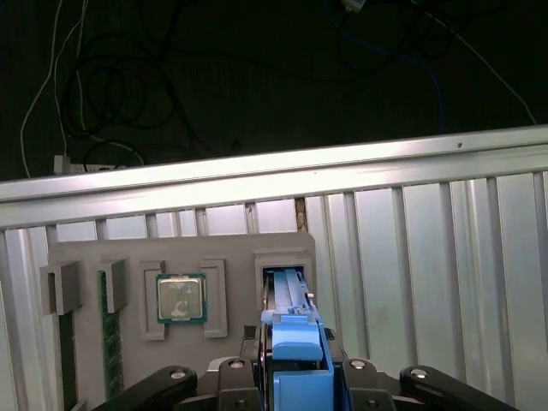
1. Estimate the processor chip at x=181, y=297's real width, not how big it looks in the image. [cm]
The processor chip at x=181, y=297: about 3.6 centimetres.
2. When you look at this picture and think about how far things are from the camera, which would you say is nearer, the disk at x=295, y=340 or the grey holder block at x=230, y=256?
That's the disk.
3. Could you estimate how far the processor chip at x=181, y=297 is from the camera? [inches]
Maybe 9.8 inches.
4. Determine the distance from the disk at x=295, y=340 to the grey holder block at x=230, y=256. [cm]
Around 14.7 centimetres.
